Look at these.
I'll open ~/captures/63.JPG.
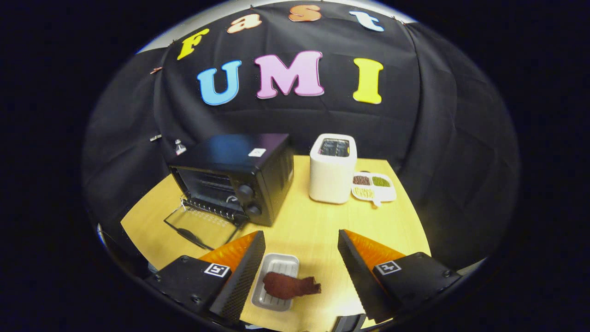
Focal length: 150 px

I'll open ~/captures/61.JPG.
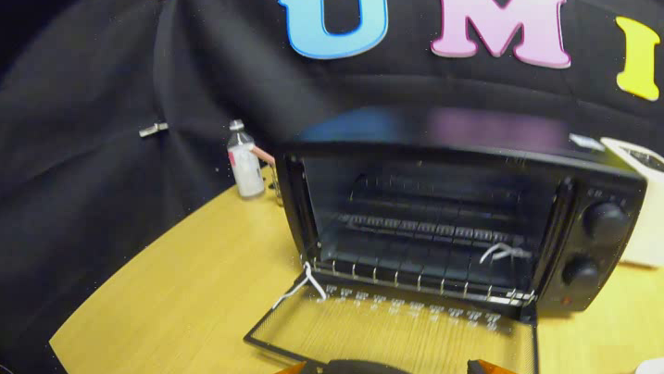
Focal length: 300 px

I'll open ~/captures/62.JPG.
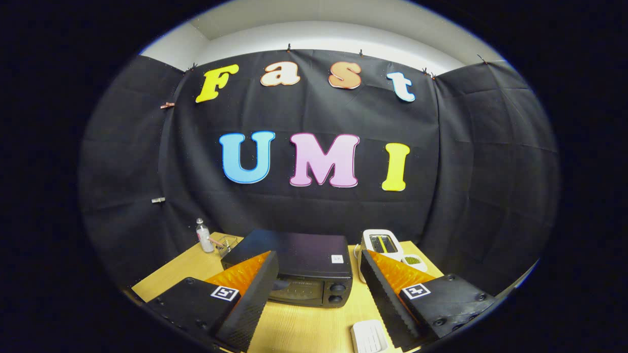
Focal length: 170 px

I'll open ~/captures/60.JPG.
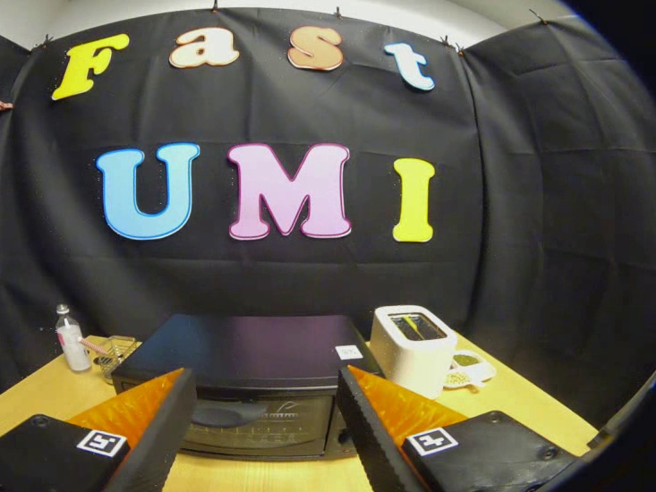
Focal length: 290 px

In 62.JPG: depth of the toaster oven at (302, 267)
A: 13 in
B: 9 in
A
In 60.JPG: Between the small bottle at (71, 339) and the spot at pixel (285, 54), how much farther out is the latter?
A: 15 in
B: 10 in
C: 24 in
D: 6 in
A
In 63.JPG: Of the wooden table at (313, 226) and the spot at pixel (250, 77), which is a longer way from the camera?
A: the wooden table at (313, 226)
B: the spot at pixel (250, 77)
B
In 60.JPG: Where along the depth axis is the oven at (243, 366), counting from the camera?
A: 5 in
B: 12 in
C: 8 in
B
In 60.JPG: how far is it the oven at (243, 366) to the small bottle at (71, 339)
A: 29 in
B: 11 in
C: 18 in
C
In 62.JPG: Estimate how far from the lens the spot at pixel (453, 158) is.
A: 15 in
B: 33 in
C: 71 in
B
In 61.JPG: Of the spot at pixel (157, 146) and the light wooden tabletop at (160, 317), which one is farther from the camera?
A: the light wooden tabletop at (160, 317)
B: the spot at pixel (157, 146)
B
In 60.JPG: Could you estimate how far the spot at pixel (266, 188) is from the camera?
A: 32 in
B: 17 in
A
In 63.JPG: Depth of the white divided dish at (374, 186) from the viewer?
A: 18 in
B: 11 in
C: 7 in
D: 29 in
A
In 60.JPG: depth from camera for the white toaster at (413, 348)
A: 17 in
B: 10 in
A
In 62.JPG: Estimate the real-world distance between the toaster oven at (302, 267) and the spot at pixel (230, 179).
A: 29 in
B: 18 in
A
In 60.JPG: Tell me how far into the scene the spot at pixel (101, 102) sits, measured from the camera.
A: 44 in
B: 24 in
B
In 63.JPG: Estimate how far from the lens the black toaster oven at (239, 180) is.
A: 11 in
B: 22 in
A
